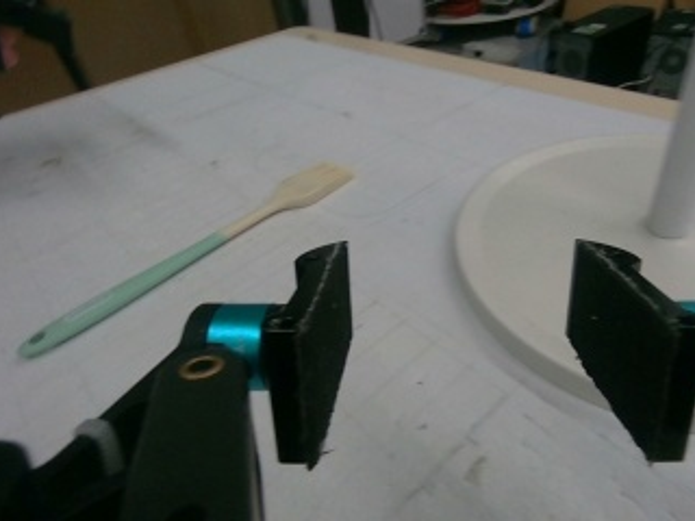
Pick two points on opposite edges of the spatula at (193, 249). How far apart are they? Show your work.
Actual span ~ 20.1 cm
Edges: (18, 349), (341, 167)
Span in the image = sqrt((341 - 18)**2 + (349 - 167)**2) = 371 px
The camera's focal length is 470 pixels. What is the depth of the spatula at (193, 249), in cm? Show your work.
Depth = focal length * actual span / span in the image = 470 * 20.1 / 371 = 25.5 cm
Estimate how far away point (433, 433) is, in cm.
17.0
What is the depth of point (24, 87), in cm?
152.5
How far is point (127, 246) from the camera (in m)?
0.29
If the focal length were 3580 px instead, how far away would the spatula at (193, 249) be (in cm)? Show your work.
Depth = focal length * actual span / span in the image = 3580 * 20.1 / 371 = 194.0 cm
